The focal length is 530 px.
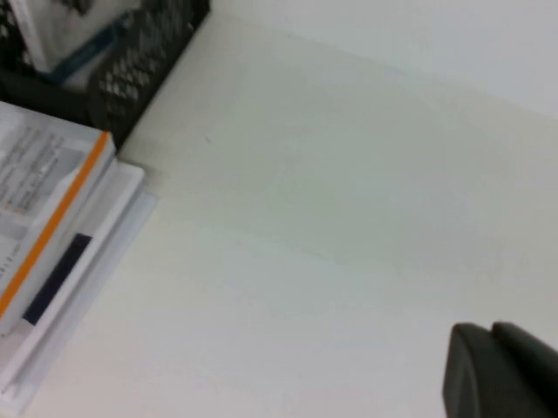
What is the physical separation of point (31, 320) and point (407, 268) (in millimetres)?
308

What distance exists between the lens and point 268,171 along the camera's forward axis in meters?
0.517

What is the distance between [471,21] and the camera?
561 millimetres

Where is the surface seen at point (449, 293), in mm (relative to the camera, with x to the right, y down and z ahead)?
(149, 64, 462)

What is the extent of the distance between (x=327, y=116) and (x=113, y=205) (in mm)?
245

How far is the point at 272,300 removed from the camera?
0.440 metres

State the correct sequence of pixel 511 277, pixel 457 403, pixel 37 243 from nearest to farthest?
pixel 457 403
pixel 37 243
pixel 511 277

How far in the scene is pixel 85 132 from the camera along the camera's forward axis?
448 millimetres

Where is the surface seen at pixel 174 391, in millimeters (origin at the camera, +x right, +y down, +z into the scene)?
(-76, 126, 392)

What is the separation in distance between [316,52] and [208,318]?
355 millimetres

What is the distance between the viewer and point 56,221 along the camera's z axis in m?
0.403

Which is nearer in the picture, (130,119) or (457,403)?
(457,403)

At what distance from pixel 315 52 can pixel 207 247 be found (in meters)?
0.294

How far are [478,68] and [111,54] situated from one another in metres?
0.393

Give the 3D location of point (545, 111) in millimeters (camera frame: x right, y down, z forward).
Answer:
(304, -124, 606)

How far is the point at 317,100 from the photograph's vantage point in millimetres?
579

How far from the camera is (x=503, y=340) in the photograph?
105 millimetres

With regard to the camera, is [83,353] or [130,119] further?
[130,119]

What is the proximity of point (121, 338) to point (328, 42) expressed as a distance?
0.419 metres

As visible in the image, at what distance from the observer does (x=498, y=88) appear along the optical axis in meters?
0.605

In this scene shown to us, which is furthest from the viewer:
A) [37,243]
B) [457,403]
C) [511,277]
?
[511,277]

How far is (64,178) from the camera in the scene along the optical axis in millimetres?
423

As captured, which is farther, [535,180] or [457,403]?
[535,180]
